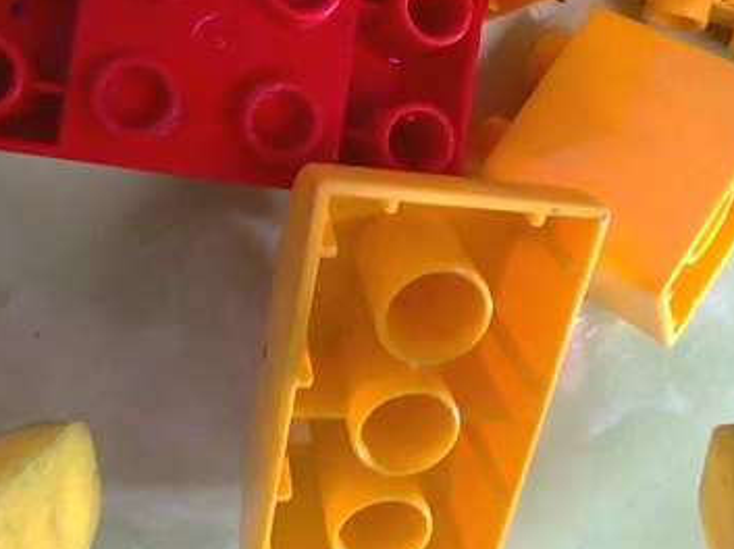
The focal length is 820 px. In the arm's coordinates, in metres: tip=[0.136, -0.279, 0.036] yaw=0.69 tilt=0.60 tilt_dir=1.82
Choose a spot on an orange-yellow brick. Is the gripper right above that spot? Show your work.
Orange-yellow brick: pixel (410, 408)
Going straight down, the gripper lands at: (398, 412)
Error right in the picture ≈ 0.001 m
Error up in the picture ≈ 0.001 m
Picture right, in the arm's axes = (cos(yaw), sin(yaw)) = (cos(0.69), sin(0.69)) = (0.771, 0.637)
Picture up, in the arm's axes = (-sin(yaw), cos(yaw)) = (-0.637, 0.771)
Move = error right * picture right + error up * picture up = 0.001 * (0.771, 0.637) + 0.001 * (-0.637, 0.771) = (0.000, 0.001) m
New position = tip + move = (0.136, -0.279) + (0.000, 0.001) = (0.136, -0.278) m
Distance to move = sqrt(0.000^2 + 0.001^2) = 0.001 m
Lined up (within 0.02 m)? 0.001 < 0.02, so yes
